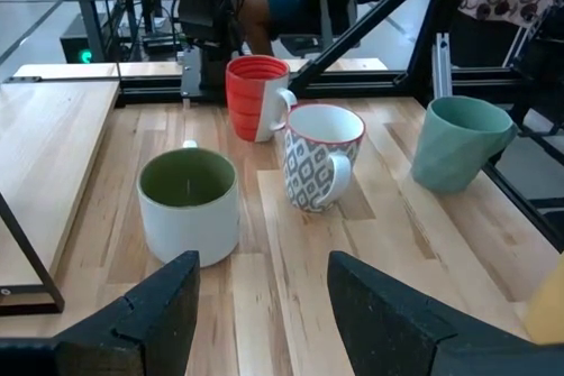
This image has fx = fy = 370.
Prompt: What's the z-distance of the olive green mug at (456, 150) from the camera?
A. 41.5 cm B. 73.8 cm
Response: A. 41.5 cm

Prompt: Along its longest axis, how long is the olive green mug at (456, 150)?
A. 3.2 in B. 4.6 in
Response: B. 4.6 in

